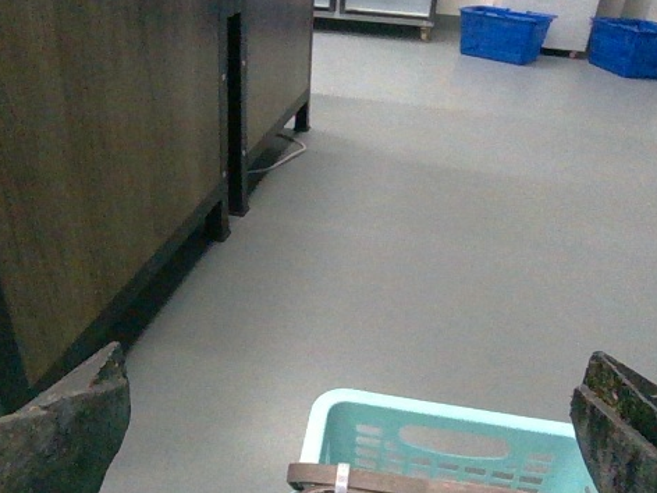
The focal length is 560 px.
What depth would a depth sensor at the camera report for the surface at (312, 343)? -> 90.7 centimetres
What depth would a depth sensor at the camera report for the surface at (71, 261)? -> 66.1 centimetres
What depth would a depth sensor at the camera report for the surface at (54, 192)? -> 60.9 centimetres
What depth would a depth sensor at the camera report for the surface at (109, 124)? -> 70.0 centimetres
What depth would a depth sensor at the camera report for the surface at (323, 347)? -> 90.0 centimetres
What depth would a depth sensor at the camera report for the surface at (224, 112)? -> 107.9 centimetres
Could you estimate how far the surface at (59, 38) is from the camera? -> 57.6 centimetres
Measure the straight-line distance from the surface at (323, 347) to the surface at (312, 343). -> 2.0 centimetres
